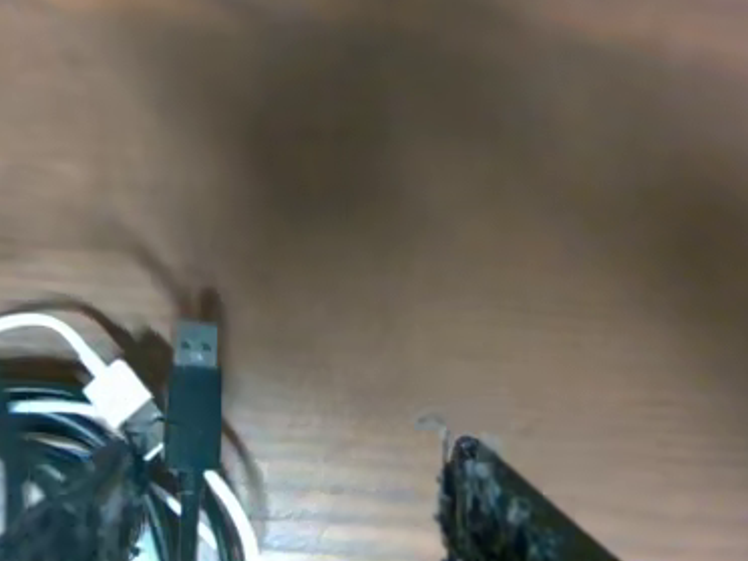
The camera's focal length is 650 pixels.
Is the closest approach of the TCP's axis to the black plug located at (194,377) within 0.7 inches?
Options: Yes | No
No
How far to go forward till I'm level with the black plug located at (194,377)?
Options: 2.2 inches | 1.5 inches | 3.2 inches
3.2 inches
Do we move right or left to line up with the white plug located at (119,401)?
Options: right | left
left
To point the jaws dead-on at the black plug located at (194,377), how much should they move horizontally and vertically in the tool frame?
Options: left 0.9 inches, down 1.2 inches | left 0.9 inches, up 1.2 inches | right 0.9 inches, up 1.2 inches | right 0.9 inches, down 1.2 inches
left 0.9 inches, down 1.2 inches
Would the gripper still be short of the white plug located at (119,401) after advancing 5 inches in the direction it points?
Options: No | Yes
No
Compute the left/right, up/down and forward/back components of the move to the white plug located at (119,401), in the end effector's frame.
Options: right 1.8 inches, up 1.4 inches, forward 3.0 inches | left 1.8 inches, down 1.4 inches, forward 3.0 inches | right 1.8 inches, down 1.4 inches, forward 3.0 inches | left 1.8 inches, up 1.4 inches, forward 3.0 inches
left 1.8 inches, down 1.4 inches, forward 3.0 inches
